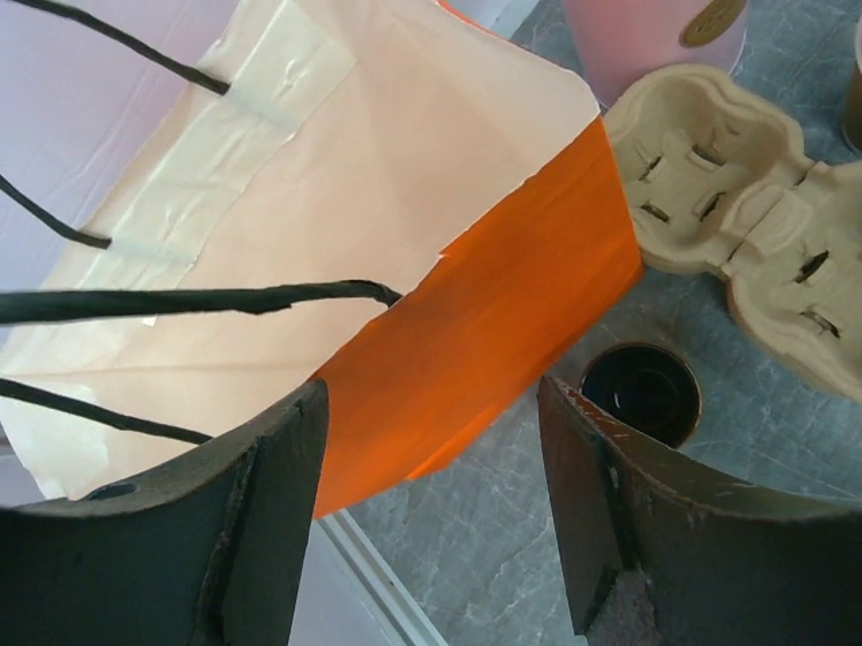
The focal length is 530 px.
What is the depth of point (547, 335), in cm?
27.9
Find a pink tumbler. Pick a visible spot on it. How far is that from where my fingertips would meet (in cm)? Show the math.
Where the fingertips would meet: pixel (432, 390), depth ≈ 14.9 cm
Pink tumbler: pixel (626, 39), depth ≈ 29.1 cm
Ahead = object depth - fingertip depth = 29.1 - 14.9 = 14.2 cm
Right of the fingertips ≈ 10.6 cm
Down from the fingertips ≈ -17.7 cm
Distance = √(ahead² + right² + down²) = √(14.2² + 10.6² + (-17.7)²) = 25.0 cm
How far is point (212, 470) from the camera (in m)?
0.083
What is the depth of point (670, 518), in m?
0.067
